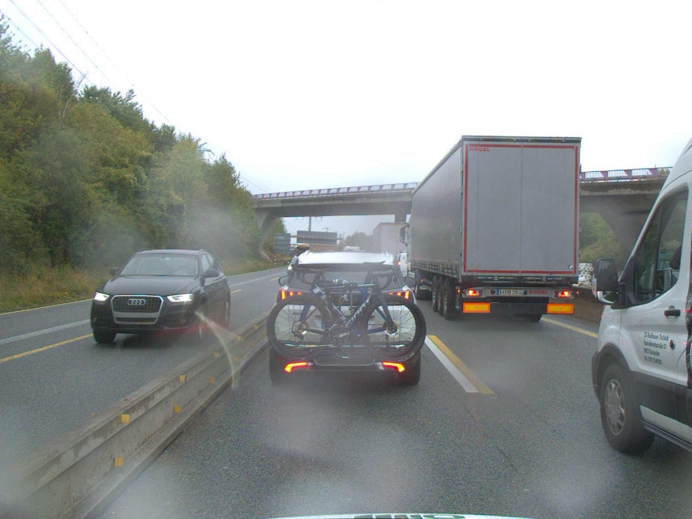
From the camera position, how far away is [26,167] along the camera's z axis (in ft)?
95.5

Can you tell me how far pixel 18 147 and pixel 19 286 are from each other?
13793 mm

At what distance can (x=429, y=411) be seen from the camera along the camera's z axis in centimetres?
698

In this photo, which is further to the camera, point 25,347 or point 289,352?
point 25,347

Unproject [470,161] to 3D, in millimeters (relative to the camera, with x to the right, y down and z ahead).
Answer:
(2624, -1973, 14587)

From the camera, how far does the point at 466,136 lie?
14540 millimetres

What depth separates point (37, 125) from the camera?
34.7 m

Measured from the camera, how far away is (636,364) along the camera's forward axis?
210 inches

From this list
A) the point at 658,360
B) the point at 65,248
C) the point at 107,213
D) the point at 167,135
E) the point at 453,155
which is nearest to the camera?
the point at 658,360

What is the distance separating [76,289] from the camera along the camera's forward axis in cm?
2475

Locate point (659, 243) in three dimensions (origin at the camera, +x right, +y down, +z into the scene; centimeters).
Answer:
(241, -12, 527)

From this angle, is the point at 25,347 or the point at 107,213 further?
the point at 107,213

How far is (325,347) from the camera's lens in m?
7.13

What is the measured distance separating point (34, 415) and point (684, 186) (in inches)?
233

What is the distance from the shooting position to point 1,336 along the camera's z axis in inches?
510

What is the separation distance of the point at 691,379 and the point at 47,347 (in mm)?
10080

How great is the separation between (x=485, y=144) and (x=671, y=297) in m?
9.86

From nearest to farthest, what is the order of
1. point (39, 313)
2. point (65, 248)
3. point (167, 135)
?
point (39, 313) → point (65, 248) → point (167, 135)

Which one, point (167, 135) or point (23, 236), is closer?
point (23, 236)

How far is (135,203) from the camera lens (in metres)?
42.8

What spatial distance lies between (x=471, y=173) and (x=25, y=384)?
9442 millimetres

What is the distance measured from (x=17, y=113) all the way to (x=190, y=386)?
30.3 metres

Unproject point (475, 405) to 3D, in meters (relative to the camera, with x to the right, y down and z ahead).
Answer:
(1.35, 1.45, 7.22)
